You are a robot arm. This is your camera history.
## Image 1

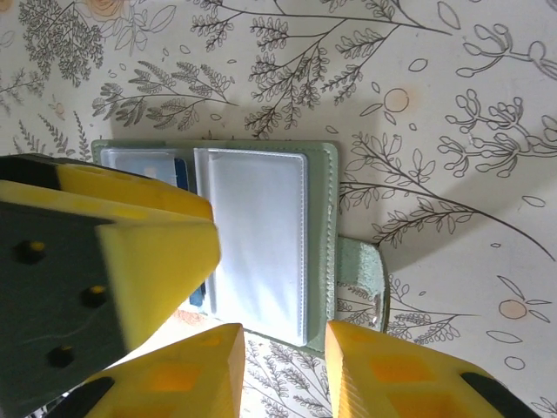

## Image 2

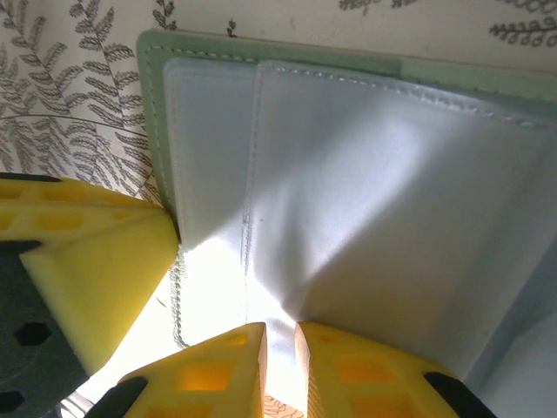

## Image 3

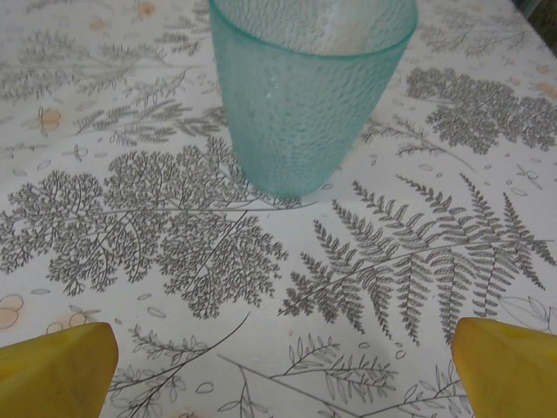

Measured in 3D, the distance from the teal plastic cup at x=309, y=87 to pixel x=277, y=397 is 122 millimeters.
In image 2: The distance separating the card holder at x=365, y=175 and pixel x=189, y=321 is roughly 89 millimeters.
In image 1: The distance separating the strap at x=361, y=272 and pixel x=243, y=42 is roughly 116 millimeters.
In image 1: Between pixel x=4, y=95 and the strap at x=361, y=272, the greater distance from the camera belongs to pixel x=4, y=95.
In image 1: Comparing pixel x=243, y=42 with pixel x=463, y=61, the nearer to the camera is pixel x=463, y=61.
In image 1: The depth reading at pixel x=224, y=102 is 165 millimeters.
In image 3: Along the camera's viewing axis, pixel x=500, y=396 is 75 millimeters out.
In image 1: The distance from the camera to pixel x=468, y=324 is 135 millimeters.
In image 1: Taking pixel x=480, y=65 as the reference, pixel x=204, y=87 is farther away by 56 millimeters.
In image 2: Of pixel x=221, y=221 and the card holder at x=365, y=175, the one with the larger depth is pixel x=221, y=221.
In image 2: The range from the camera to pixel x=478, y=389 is 77 millimeters.
